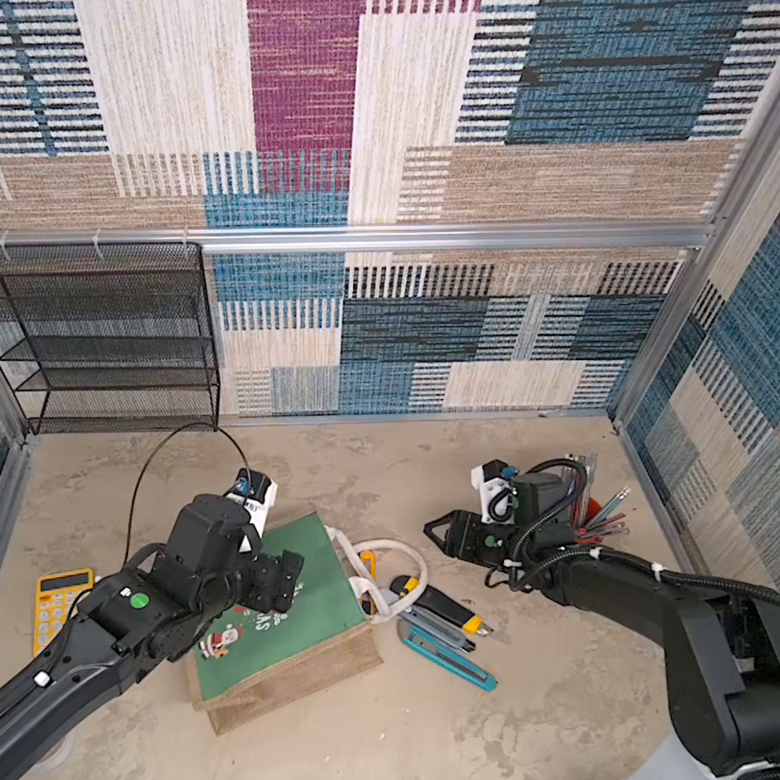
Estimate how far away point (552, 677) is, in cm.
91.2
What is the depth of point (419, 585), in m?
0.97
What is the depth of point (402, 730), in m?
0.86
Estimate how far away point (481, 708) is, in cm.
88.0
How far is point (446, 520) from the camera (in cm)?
89.8
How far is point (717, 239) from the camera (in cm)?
95.3
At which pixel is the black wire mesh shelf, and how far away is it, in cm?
(84, 336), 111.4 cm
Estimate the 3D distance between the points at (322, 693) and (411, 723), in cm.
12.8
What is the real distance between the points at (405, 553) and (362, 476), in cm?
19.1
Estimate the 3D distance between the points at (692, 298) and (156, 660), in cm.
102.3
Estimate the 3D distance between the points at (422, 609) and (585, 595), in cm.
32.7
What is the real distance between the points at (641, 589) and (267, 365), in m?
0.77
